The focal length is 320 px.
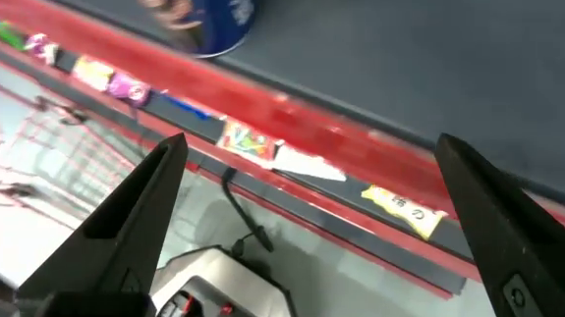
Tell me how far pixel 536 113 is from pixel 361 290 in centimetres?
95.3

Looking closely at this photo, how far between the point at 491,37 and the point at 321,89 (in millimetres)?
111

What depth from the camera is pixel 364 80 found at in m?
0.206

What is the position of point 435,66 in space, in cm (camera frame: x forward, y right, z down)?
(20.2, 9.7, -5.8)

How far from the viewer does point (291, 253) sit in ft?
3.528

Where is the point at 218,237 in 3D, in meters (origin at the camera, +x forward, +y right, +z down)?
(1.134, -0.220, 0.275)

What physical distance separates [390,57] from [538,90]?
0.086 metres

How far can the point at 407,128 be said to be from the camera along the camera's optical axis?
0.191m

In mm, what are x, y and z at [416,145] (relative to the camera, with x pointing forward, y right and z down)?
(191, 80, -7)

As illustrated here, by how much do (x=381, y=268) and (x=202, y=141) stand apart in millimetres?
698

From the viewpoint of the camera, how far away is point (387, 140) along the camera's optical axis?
0.636ft

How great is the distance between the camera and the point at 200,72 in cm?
23.7

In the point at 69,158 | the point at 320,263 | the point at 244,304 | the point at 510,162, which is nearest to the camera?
the point at 510,162

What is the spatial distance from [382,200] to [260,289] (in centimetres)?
50.9

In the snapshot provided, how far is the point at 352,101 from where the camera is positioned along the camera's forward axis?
20.2cm

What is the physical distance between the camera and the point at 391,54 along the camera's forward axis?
20.9 centimetres

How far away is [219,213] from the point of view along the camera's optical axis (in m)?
1.143

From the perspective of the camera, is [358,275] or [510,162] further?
[358,275]

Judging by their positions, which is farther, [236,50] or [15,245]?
[15,245]

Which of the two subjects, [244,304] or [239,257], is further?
[239,257]

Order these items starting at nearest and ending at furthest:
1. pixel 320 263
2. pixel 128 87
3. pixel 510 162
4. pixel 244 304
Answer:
pixel 510 162
pixel 128 87
pixel 244 304
pixel 320 263

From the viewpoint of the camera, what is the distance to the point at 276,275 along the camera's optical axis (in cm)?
107.8

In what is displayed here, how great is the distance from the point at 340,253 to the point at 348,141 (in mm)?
910
